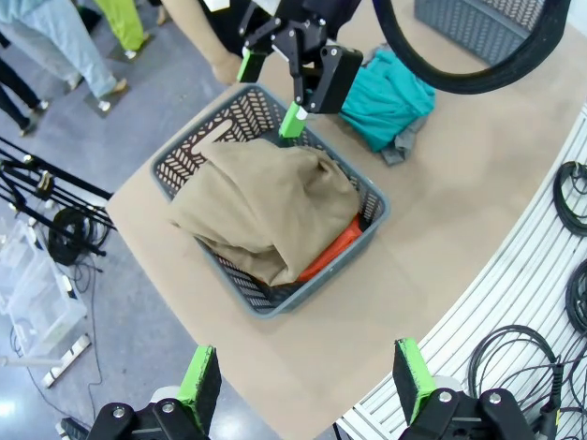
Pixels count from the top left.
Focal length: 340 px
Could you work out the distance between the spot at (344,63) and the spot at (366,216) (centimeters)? ~30.4 cm
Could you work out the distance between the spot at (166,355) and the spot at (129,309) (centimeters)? ~30.5 cm
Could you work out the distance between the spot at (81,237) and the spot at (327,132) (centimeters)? ~162.5 cm
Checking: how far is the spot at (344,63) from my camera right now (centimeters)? Close to 24.8 cm.
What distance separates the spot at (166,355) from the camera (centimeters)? Maybe 142.3 cm.
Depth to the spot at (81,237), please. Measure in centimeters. About 162.7 cm from the camera.
